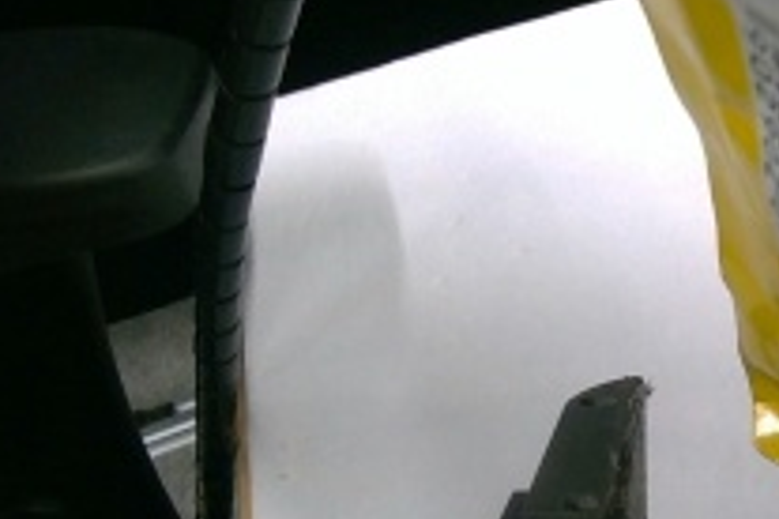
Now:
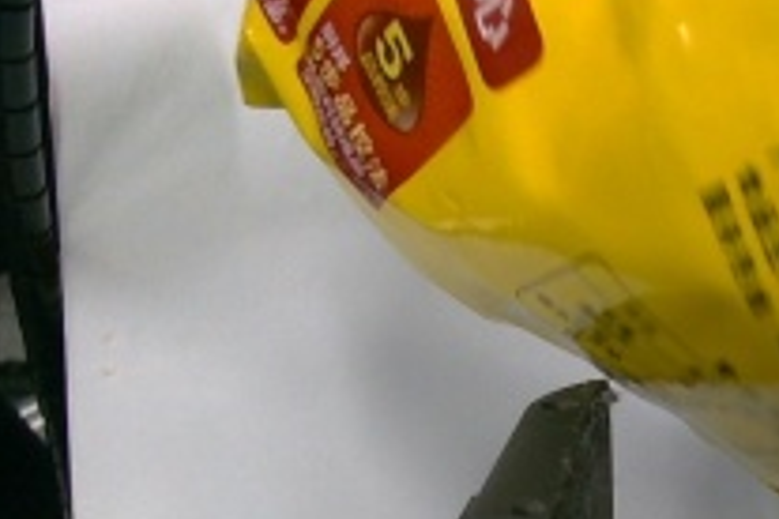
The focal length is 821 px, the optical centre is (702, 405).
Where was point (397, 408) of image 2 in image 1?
out of view
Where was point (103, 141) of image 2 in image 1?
[289, 258]
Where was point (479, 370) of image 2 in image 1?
hidden
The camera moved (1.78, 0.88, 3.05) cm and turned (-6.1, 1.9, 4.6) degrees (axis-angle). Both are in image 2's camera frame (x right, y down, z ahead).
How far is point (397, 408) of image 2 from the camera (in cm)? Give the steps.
Same point in image 1: out of view, so can't triangulate
Estimated depth ≈ 16.2 cm
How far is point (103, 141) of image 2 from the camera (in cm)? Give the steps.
Same point in image 1: (289, 258)
Lens distortion: small
With the camera's turn undone = (289, 258) rotated by (6.1, -1.9, -4.6) degrees = (230, 199)
Disparity in x = 230 − 103 = 127 px
Pixels from centre = 230 − 702 = -472 px
Depth = (focal length × move right − pixels from centre × move ahead) ÷ disparity = (821 × 1.78 − (-472) × 3.05) ÷ 127 = (1461.38 − (-1439.6)) ÷ 127 = 2900.98 ÷ 127 = 22.8 cm
